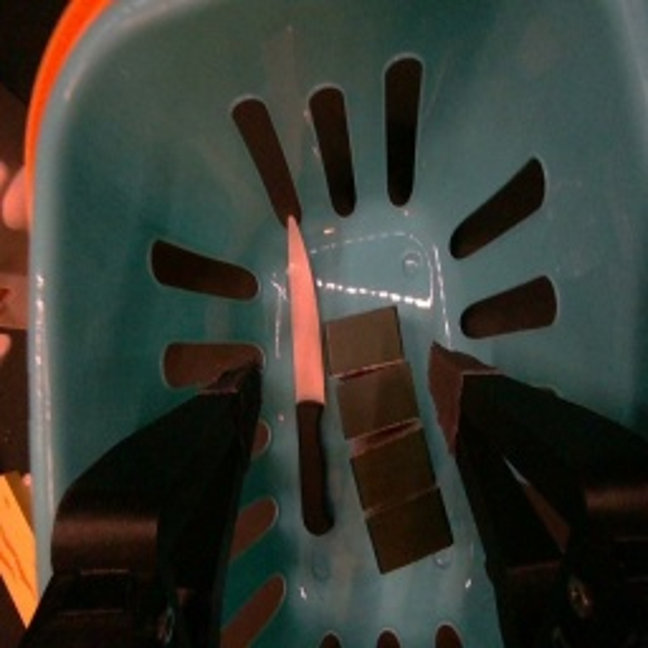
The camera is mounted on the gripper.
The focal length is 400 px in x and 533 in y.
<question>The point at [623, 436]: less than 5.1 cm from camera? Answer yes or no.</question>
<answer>No</answer>
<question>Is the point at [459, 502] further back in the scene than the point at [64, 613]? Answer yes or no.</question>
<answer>Yes</answer>
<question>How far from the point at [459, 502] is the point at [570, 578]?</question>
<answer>The direct distance between the point at [570, 578] and the point at [459, 502] works out to 14.4 cm.</answer>
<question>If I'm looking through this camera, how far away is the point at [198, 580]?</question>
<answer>The distance between the lens and the point at [198, 580] is 10.1 cm.</answer>
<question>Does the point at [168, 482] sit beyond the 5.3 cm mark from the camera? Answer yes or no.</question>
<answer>Yes</answer>
